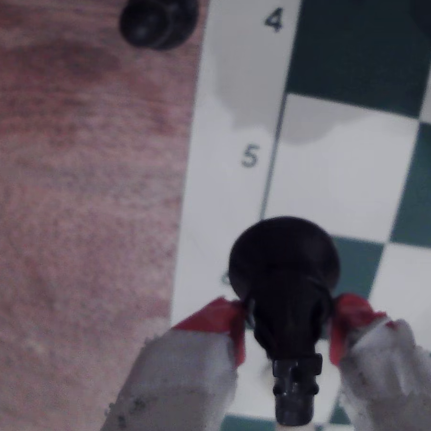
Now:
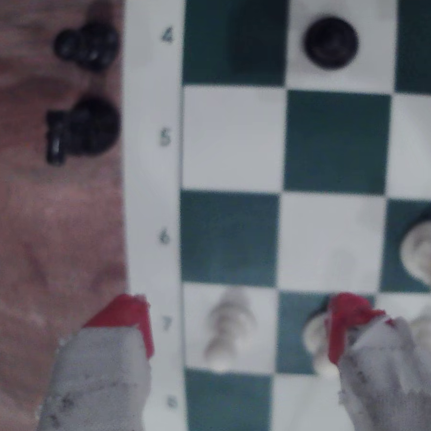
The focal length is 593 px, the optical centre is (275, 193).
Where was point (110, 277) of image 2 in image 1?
[144, 313]
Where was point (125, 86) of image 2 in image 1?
[201, 76]
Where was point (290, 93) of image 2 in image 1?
[423, 126]
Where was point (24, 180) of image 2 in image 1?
[31, 180]
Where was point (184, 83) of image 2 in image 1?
[288, 89]
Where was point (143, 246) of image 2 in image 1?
[193, 283]
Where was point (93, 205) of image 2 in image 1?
[129, 227]
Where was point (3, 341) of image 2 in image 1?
out of view
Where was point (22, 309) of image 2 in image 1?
[14, 332]
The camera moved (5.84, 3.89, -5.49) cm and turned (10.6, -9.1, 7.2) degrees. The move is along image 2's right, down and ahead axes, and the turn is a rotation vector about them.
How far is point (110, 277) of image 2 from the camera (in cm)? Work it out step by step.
Match in image 1: (144, 313)
Lens distortion: too large to triangulate
Depth ≈ 22.4 cm
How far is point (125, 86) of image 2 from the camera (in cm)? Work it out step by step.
Match in image 1: (201, 76)
Lens distortion: too large to triangulate
Depth ≈ 20.9 cm
